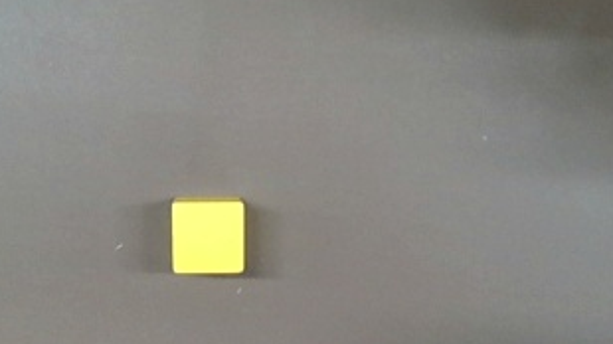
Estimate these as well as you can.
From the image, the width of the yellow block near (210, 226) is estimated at 49 millimetres.
